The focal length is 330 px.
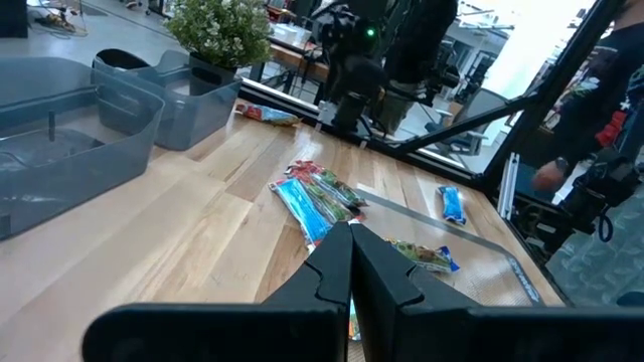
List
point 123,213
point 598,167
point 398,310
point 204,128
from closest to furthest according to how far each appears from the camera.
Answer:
point 398,310
point 123,213
point 204,128
point 598,167

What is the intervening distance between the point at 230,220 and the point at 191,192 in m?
0.062

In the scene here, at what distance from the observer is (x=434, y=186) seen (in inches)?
26.91

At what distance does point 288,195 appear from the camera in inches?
16.13

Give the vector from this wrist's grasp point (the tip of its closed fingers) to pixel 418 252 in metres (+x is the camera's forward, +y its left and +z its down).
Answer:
(0.295, -0.106, 0.067)

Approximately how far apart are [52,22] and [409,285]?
4.766 meters

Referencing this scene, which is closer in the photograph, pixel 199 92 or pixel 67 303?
pixel 67 303

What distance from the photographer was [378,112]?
0.729 metres

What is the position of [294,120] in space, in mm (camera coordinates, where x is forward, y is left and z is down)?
(693, 64, -135)

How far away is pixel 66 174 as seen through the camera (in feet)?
0.874

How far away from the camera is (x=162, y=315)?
0.034 metres

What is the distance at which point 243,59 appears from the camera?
57.5 centimetres

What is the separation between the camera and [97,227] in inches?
11.16

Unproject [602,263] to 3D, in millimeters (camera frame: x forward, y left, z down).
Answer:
(2033, -1753, 508)

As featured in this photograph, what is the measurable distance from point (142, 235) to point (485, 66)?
4.318 m

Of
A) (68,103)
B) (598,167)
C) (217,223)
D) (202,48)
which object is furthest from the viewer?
(598,167)

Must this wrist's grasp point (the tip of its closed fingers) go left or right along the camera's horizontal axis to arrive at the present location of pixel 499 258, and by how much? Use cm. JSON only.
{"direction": "right", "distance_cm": 26.4}

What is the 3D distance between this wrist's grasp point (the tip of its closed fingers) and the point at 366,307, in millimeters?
32

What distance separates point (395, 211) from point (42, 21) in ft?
14.818

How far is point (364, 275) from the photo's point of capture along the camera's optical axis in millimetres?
80

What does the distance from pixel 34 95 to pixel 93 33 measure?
13.777 feet

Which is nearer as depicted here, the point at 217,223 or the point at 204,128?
the point at 217,223

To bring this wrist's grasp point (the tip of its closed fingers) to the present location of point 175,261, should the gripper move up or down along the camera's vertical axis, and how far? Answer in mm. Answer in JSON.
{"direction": "down", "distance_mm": 49}

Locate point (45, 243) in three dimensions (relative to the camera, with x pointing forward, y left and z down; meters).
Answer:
(0.252, 0.218, 0.047)

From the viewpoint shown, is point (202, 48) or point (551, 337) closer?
point (551, 337)

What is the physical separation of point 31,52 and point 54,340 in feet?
11.281

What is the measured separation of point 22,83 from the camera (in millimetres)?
335
